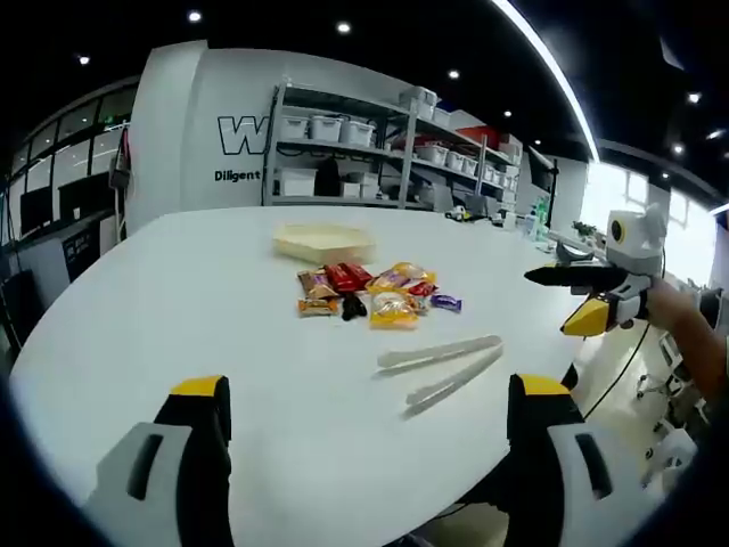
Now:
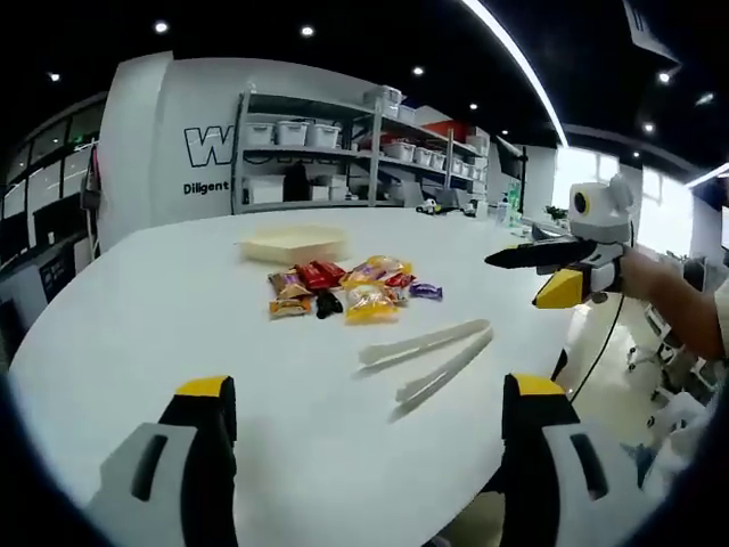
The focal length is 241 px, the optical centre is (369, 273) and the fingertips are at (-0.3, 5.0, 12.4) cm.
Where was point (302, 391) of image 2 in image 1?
[322, 387]
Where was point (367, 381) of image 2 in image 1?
[382, 383]
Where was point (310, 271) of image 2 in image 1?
[338, 273]
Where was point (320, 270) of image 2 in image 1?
[348, 273]
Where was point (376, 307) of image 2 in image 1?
[398, 314]
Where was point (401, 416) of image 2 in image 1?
[409, 418]
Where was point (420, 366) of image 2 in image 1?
[432, 374]
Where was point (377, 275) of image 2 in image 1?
[402, 282]
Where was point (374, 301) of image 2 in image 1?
[396, 308]
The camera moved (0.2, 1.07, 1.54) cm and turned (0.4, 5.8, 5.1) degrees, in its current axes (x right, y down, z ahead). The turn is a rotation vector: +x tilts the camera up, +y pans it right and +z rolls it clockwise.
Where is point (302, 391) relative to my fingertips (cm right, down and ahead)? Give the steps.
Match in image 1: (322, 387)
Lens distortion: too large to triangulate
Depth ≈ 14.5 cm
Right of the camera ≈ -4.5 cm
Down from the camera ≈ 8.0 cm
Offset = (right, down, depth) − fingertips = (-4.5, 8.0, 14.5) − (-0.3, 5.0, 12.4) = (-4.2, 3.0, 2.1) cm
Between the fingers? no
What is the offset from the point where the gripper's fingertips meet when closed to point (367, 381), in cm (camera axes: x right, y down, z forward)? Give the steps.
Match in image 1: (382, 383)
Lens distortion: small
Corrected for the turn = (382, 383) rotated by (-0.4, -5.8, -5.1) degrees = (367, 384)
Shift in y = 384 − 381 = 3 px, too small to triangulate
Depth ≈ 16.2 cm
Right of the camera ≈ -0.1 cm
Down from the camera ≈ 7.8 cm
Offset = (right, down, depth) − fingertips = (-0.1, 7.8, 16.2) − (-0.3, 5.0, 12.4) = (0.2, 2.8, 3.8) cm
Between the fingers? no
